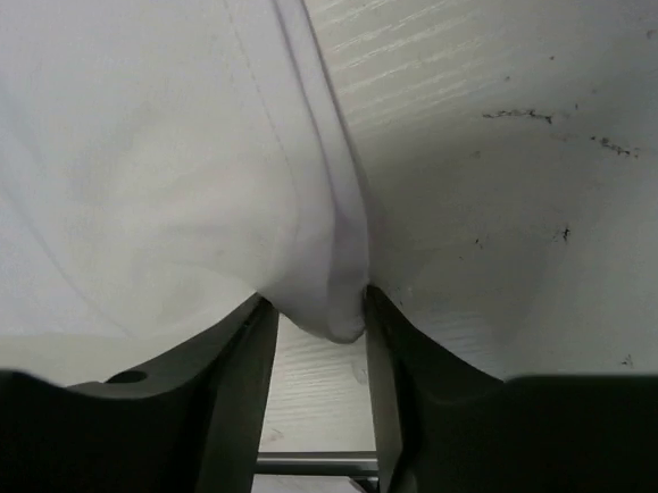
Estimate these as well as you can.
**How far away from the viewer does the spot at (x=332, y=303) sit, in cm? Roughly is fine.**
15 cm

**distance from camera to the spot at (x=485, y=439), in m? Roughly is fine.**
0.04 m

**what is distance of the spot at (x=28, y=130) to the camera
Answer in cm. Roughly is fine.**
14 cm

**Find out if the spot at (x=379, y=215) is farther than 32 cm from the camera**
no

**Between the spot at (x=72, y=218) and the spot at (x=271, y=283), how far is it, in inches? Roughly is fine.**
3 in

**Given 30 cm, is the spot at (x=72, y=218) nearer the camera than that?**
yes

